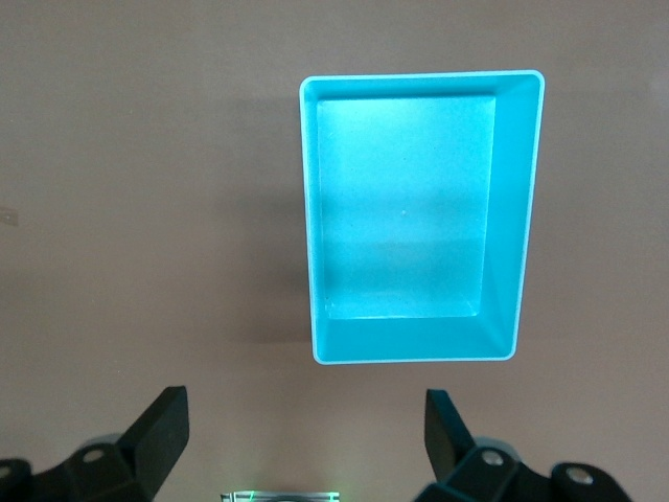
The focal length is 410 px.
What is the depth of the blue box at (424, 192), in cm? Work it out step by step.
Real span ≈ 31.9 cm
Opposite edges: (421, 74), (429, 361)
Span in the image = √((429 − 421)² + (361 − 74)²) = 287 px
Depth = focal length × real span / span in the image = 410 × 31.9 / 287 = 45.6 cm
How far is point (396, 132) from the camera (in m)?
0.501
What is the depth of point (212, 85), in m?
0.489
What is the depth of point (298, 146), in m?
0.509
